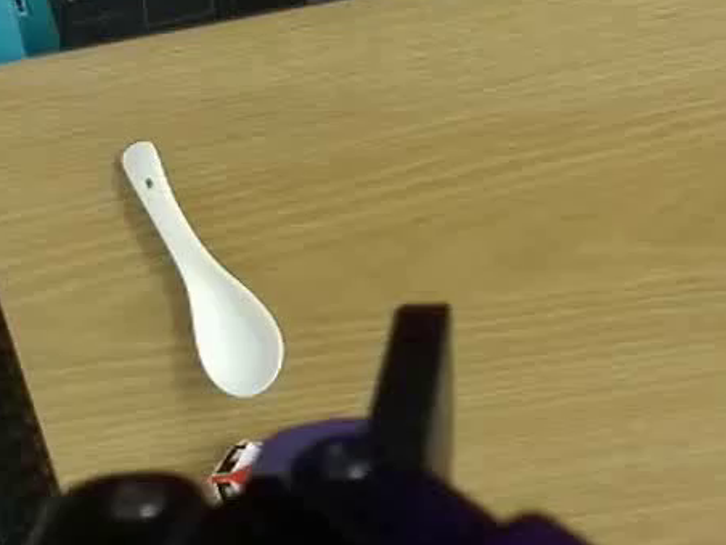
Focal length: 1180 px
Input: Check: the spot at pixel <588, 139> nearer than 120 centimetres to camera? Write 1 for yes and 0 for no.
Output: 1
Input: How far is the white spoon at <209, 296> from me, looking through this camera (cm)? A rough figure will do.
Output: 64 centimetres
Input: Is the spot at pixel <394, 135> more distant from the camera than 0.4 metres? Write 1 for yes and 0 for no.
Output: 1
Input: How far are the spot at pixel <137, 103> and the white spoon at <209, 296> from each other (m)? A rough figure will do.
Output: 0.11 metres
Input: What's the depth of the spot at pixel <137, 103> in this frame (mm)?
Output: 625 millimetres
